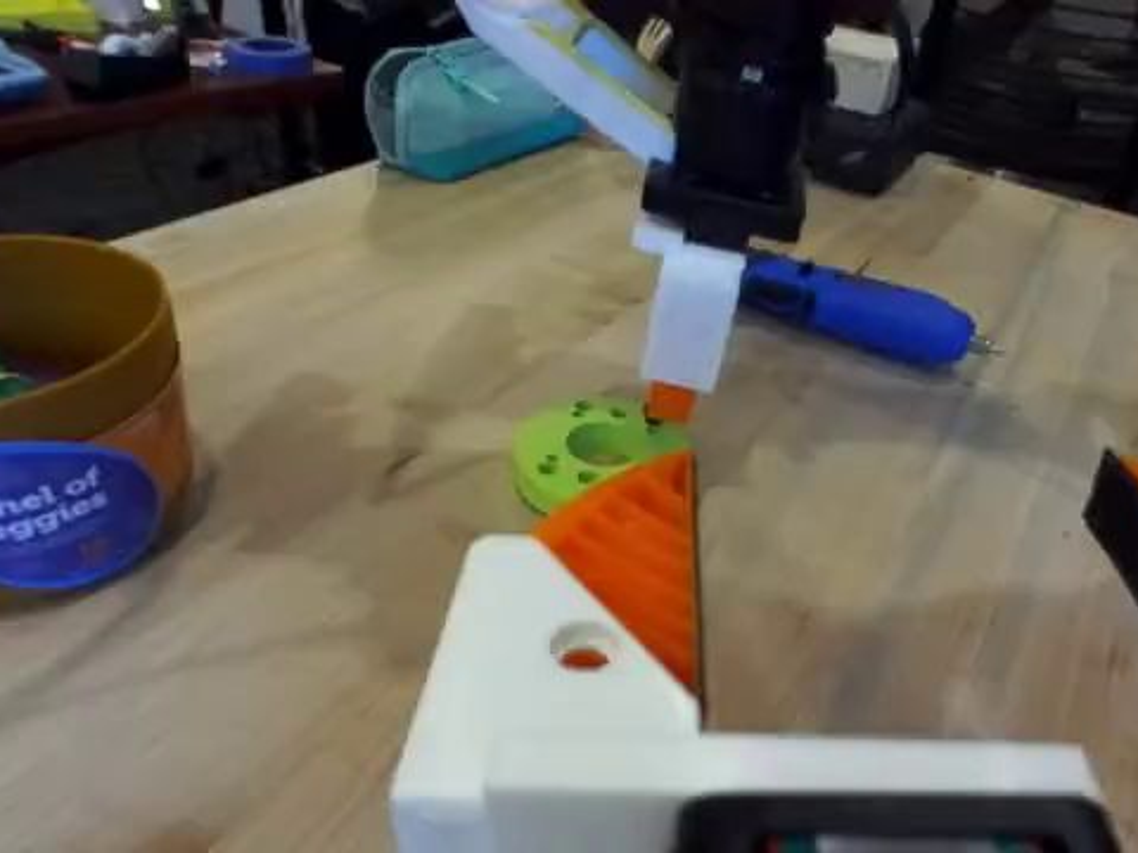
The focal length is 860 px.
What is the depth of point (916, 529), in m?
0.435
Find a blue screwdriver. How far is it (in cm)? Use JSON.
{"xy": [878, 316], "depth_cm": 55.6}
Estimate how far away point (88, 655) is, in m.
0.318
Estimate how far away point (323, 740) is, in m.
0.302
